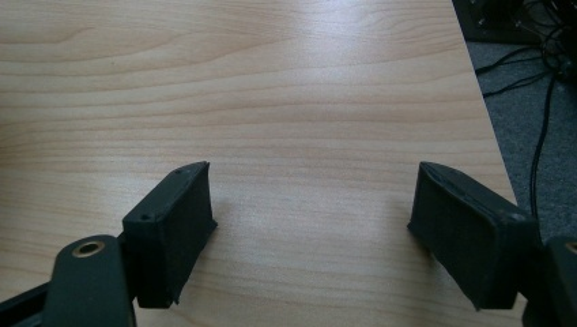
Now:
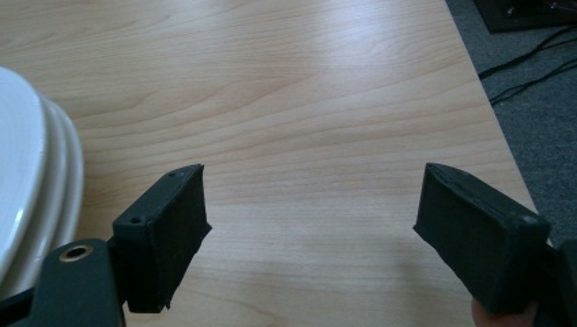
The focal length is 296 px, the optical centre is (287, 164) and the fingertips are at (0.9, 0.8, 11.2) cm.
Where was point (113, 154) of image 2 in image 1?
[21, 98]
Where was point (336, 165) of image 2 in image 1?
[307, 147]
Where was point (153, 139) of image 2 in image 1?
[79, 86]
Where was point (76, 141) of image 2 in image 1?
out of view
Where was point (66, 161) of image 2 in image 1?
out of view
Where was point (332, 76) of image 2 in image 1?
[313, 43]
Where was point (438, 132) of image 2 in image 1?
[427, 124]
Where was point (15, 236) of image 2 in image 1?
out of view
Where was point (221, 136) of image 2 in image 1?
[169, 95]
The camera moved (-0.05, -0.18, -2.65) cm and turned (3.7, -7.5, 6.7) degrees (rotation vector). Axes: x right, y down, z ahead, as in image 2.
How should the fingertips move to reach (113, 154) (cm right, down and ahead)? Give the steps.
In image 1: (21, 98)
Lens distortion: small
Without the rotation = (21, 98) rotated by (-3.7, 7.5, -6.7) degrees = (82, 149)
Disparity in x = 82 − 113 = -31 px
Pixels from centre = 82 − 287 = -205 px
Depth = (focal length × move right − pixels from centre × move ahead) / disparity = (296 × (-0.05) − (-205) × (-2.65)) / (-31) = (-14.8 − 543.25) / (-31) = -558.05 / (-31) = 18.0 cm
Right of the camera = (x − centre x) × depth / focal length = (113 − 287) × 18.0 / 296 = -10.6 cm
Down from the camera = (y − centre y) × depth / focal length = (154 − 164) × 18.0 / 296 = -0.6 cm
Offset = (right, down, depth) − fingertips = (-10.6, -0.6, 18.0) − (0.9, 0.8, 11.2) = (-11.5, -1.4, 6.8) cm
Is that point where the fingertips would close? no
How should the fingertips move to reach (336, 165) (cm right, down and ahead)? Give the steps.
In image 1: (307, 147)
Lens distortion: small
Without the rotation = (307, 147) rotated by (-3.7, 7.5, -6.7) degrees = (345, 161)
Disparity in x = 345 − 336 = 9 px, too small to triangulate
Depth ≈ 14.6 cm
Right of the camera = (x − centre x) × depth / focal length = (336 − 287) × 14.6 / 296 = 2.4 cm
Down from the camera = (y − centre y) × depth / focal length = (165 − 164) × 14.6 / 296 = 0.0 cm
Offset = (right, down, depth) − fingertips = (2.4, 0.0, 14.6) − (0.9, 0.8, 11.2) = (1.5, -0.8, 3.4) cm
Is that point where the fingertips would close? no
